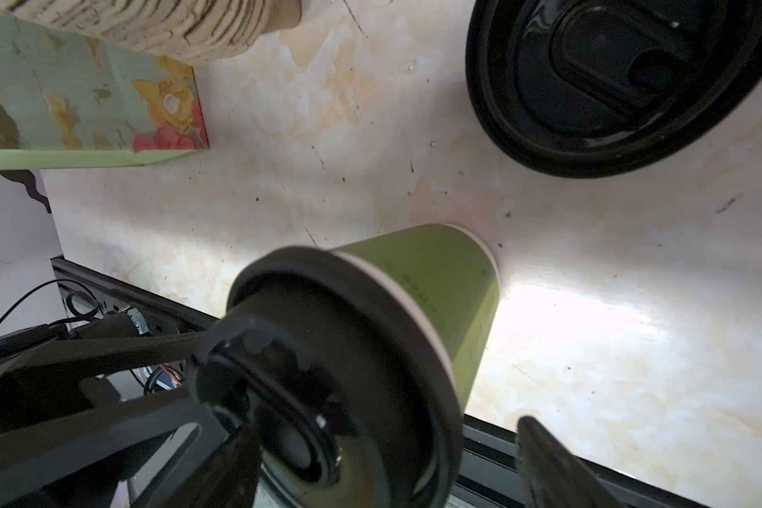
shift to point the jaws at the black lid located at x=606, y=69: 80mm right / 93mm up.
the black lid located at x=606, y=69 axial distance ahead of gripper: 74mm.
